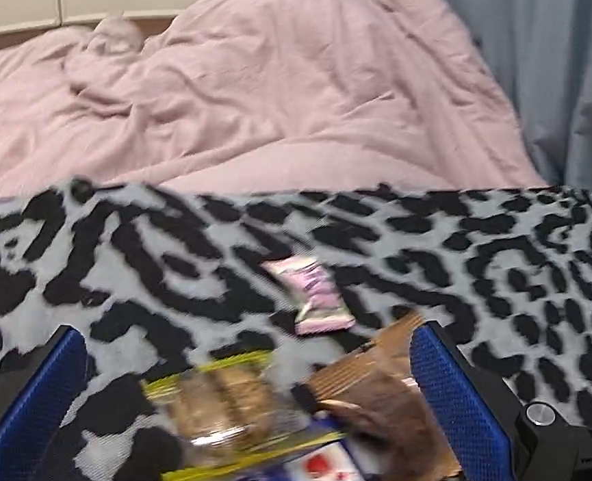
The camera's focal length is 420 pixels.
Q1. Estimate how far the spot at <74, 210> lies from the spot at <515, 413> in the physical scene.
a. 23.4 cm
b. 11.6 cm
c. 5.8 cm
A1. a.

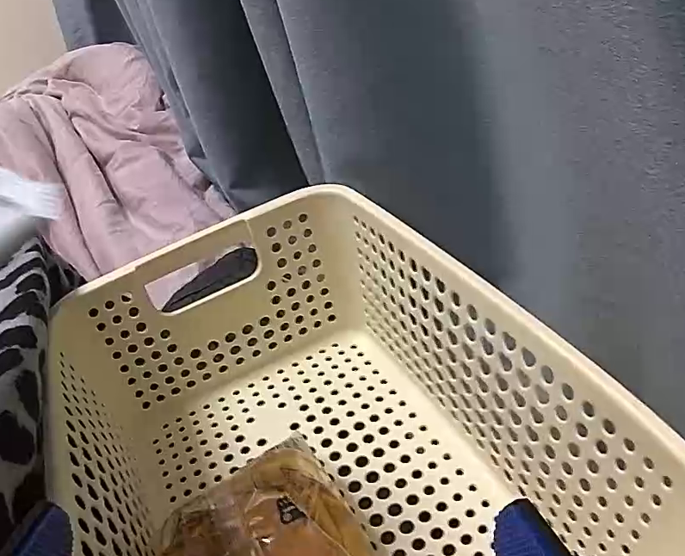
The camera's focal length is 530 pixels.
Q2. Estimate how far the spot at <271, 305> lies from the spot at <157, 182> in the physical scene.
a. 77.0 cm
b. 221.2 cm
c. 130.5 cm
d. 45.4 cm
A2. d.

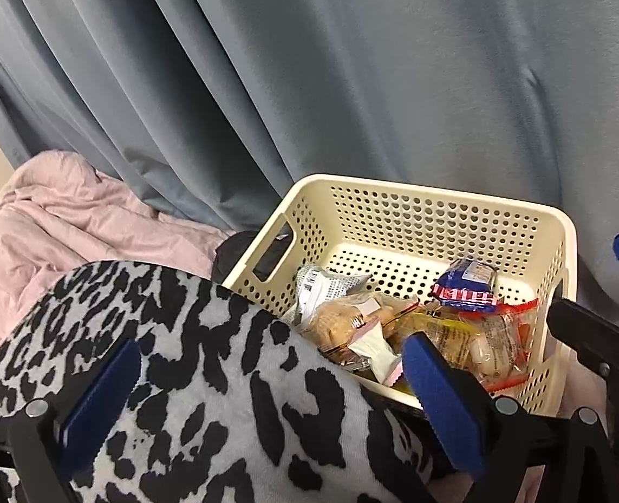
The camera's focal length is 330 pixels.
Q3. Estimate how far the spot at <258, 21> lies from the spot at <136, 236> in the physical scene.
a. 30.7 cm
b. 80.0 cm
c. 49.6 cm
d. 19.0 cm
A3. c.

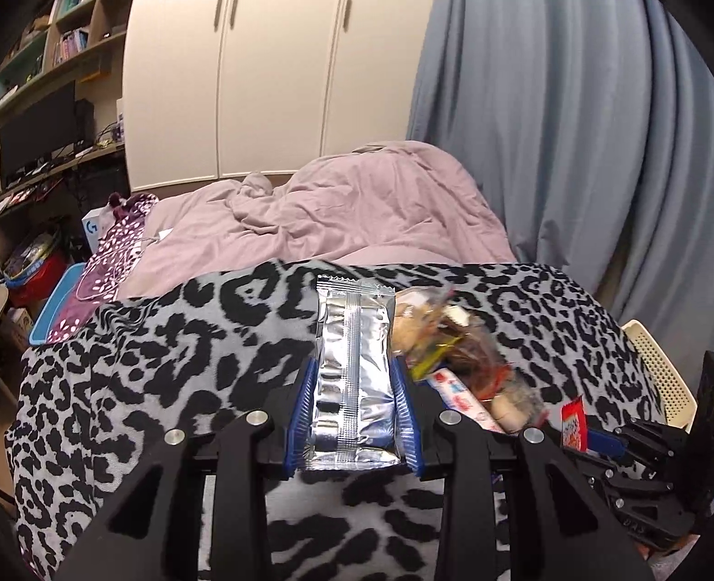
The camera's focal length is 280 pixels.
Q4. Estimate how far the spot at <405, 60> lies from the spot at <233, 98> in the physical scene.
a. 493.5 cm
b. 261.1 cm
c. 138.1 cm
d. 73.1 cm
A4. d.

